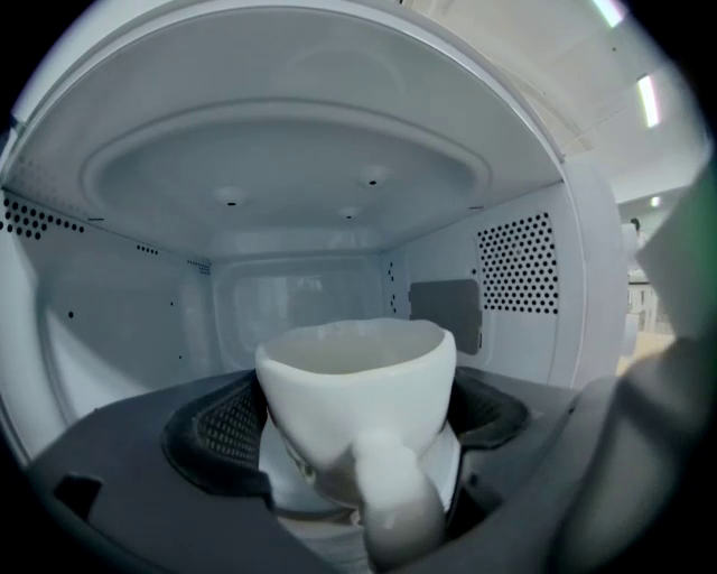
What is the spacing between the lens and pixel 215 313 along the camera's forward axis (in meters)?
0.213

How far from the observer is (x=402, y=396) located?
60 millimetres

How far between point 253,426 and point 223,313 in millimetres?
215

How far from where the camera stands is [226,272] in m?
0.224

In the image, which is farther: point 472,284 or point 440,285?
point 440,285

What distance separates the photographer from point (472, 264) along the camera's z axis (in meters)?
0.133

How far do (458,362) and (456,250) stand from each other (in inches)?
4.44

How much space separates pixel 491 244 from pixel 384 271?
0.629 ft

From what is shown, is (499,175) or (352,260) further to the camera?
(352,260)

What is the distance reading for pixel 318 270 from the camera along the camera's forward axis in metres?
0.277

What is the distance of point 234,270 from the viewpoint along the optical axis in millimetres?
229

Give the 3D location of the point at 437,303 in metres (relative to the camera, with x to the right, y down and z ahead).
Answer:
(0.090, 0.018, 0.181)

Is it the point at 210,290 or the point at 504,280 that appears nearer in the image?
the point at 504,280

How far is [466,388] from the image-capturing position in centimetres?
7.1

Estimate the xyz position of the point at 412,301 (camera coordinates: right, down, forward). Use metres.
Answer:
(0.076, 0.018, 0.227)

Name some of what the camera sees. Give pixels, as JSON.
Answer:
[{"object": "white cup", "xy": [360, 377]}]

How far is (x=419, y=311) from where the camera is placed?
8.43 inches

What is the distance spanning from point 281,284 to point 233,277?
0.255 feet
